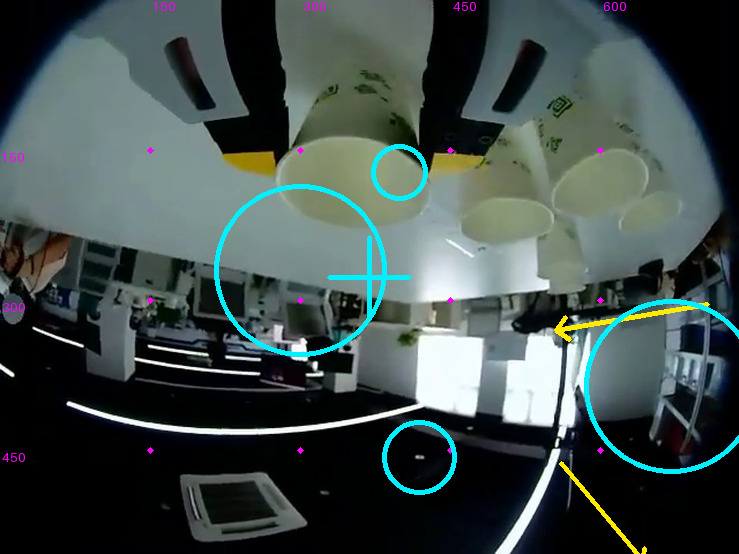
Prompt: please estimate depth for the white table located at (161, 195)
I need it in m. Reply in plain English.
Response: 0.26 m or so.

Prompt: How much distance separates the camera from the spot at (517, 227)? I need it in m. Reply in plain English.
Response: 0.15 m from the camera.

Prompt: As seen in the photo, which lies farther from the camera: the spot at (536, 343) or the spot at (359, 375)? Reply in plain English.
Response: It's the spot at (359, 375).

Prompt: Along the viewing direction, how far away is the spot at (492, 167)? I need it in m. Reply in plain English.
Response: It's about 0.12 m away.

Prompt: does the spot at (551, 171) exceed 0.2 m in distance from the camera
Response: No.

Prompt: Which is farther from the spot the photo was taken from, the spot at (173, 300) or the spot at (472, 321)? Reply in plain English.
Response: The farther one is the spot at (472, 321).

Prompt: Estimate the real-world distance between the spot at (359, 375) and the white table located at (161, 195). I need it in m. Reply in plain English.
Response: My estimate is 7.32 m.

